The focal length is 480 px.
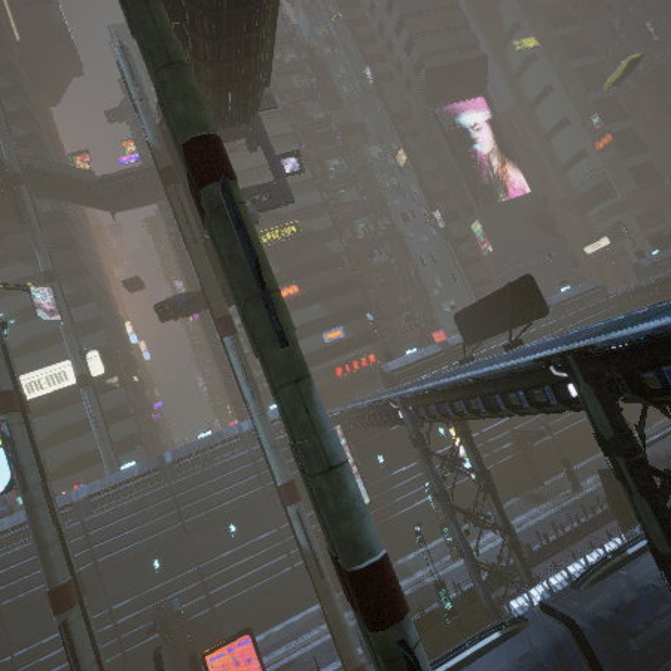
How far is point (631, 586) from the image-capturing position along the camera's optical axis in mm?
16263

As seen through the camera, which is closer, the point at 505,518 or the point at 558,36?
the point at 505,518

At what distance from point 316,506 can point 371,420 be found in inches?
863

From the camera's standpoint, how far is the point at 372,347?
49.7 m

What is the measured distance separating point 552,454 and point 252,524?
25629mm

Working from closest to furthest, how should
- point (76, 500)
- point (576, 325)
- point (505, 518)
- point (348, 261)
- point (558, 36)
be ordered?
point (505, 518), point (76, 500), point (576, 325), point (348, 261), point (558, 36)

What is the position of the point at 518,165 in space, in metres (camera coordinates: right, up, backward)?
(23.35, 21.71, -60.51)

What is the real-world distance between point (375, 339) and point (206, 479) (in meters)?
23.0

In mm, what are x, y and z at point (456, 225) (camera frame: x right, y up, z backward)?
(15249, 14000, -60161)

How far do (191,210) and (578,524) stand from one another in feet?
96.2

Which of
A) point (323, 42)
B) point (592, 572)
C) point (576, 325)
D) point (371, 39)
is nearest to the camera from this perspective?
point (592, 572)

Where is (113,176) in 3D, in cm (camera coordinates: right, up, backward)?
(-2014, 1448, -4261)

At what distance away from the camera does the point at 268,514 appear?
35.4 metres

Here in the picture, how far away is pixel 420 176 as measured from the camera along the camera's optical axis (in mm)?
61367

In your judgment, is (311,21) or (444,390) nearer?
(444,390)

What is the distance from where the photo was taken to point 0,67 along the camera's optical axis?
165 ft

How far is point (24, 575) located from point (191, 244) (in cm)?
2482

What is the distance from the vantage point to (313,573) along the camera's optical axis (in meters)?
23.3

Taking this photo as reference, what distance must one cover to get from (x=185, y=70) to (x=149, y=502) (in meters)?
31.0

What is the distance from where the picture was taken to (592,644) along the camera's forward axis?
13797mm

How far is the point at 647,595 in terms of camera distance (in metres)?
16.2

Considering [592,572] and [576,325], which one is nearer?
[592,572]

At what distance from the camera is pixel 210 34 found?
60.0ft
